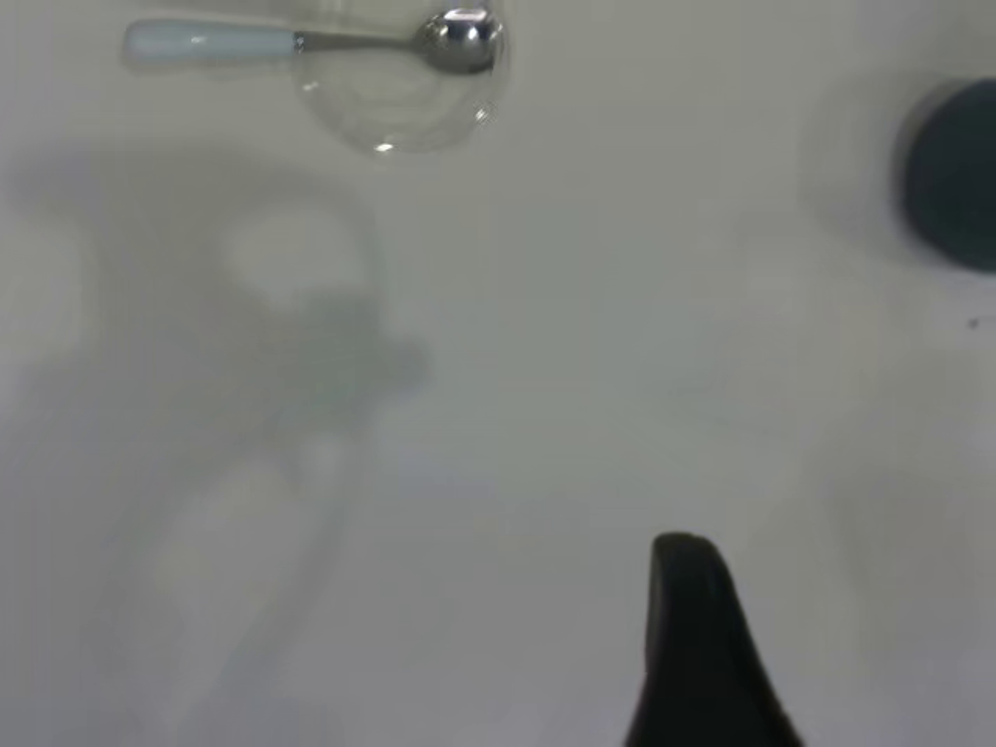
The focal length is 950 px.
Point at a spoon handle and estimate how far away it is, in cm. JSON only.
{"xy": [150, 39], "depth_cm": 37.8}
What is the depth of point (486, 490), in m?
0.439
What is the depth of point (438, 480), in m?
0.432
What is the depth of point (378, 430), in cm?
42.1
